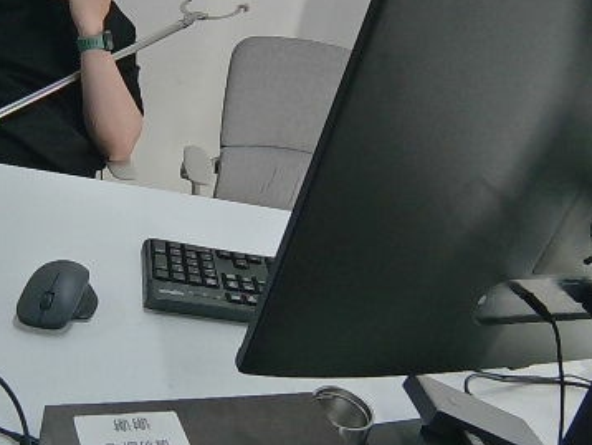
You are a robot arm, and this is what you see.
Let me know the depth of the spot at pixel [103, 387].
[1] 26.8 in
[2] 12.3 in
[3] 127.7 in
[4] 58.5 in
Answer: [1] 26.8 in
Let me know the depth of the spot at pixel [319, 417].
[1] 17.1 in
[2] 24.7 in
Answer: [2] 24.7 in
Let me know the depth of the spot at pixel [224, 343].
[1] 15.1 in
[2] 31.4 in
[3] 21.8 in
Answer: [2] 31.4 in
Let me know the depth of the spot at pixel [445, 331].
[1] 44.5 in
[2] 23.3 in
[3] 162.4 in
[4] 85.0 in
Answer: [2] 23.3 in
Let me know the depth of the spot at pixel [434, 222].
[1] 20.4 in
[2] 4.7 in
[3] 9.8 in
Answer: [1] 20.4 in
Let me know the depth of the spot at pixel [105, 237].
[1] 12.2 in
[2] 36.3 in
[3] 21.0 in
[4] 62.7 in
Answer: [2] 36.3 in
